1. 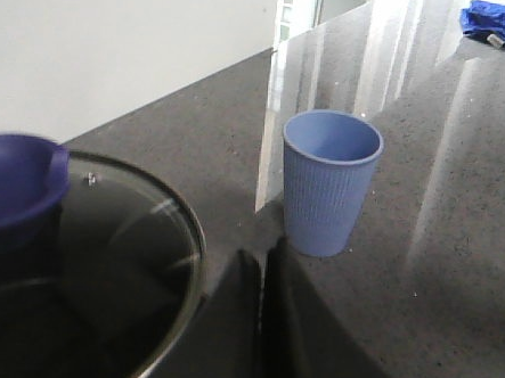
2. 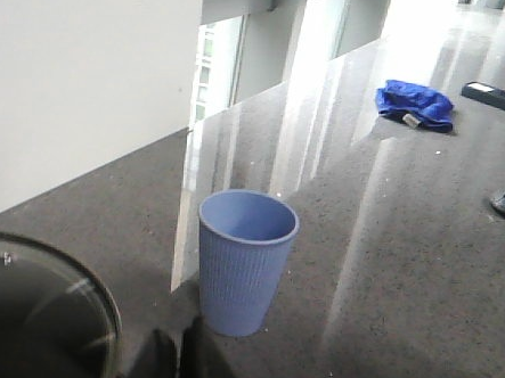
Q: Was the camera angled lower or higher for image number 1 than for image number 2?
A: lower
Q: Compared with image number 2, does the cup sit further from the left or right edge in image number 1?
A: left
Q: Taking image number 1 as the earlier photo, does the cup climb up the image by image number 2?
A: no
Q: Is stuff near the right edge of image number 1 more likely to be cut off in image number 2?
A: no
